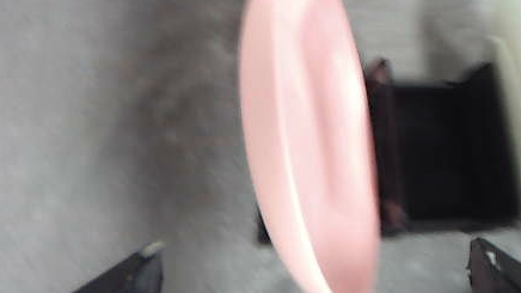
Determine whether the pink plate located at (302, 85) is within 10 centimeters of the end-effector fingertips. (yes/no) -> No
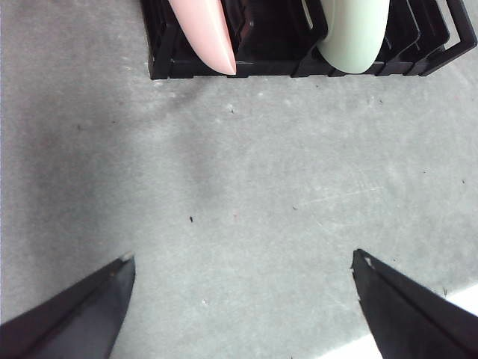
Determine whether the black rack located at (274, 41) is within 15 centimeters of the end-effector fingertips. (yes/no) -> No
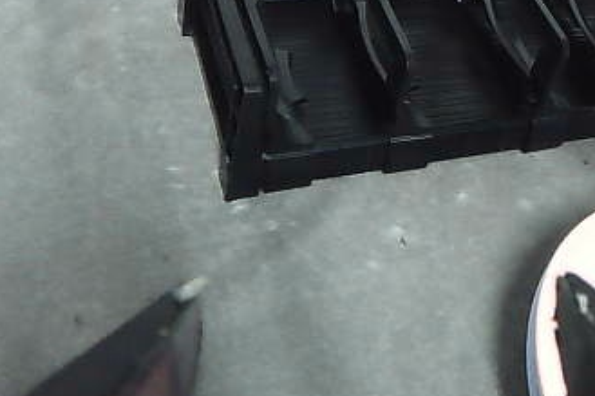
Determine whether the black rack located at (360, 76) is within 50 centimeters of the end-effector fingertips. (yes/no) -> Yes
